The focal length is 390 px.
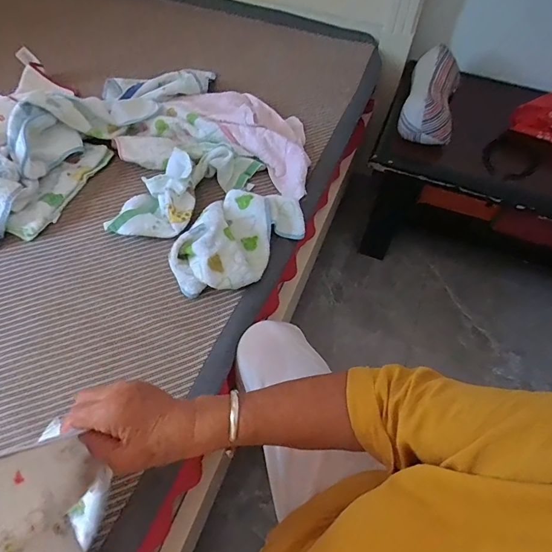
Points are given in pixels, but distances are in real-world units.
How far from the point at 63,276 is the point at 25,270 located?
6.2 cm

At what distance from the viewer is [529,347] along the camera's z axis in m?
1.381

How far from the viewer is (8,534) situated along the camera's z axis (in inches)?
9.41

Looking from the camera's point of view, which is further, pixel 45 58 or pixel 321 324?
pixel 45 58

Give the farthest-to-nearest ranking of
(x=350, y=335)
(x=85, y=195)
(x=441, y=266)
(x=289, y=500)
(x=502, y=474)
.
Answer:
(x=441, y=266)
(x=350, y=335)
(x=85, y=195)
(x=289, y=500)
(x=502, y=474)

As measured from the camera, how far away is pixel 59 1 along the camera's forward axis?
1268 millimetres

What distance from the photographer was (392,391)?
1.200ft

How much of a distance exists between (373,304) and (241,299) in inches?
24.35

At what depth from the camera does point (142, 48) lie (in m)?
1.337

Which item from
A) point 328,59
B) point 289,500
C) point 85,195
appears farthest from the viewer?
point 328,59

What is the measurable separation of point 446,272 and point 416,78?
2.031ft

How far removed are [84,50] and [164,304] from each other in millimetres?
1224

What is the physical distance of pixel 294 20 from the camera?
3.677 feet

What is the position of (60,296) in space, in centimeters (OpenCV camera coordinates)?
(-35.0, 3.3, 63.5)

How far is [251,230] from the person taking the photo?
67.4cm

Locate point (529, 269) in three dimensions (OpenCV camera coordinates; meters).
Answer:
(0.744, -0.019, 1.149)

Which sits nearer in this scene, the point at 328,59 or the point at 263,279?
the point at 263,279

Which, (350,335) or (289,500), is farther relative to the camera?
(350,335)

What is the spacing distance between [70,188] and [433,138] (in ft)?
2.548

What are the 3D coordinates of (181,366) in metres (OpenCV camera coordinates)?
(-0.137, 0.132, 0.569)

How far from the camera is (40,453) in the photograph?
0.305 metres

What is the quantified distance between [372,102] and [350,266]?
0.498m

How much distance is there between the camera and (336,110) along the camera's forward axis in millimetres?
970
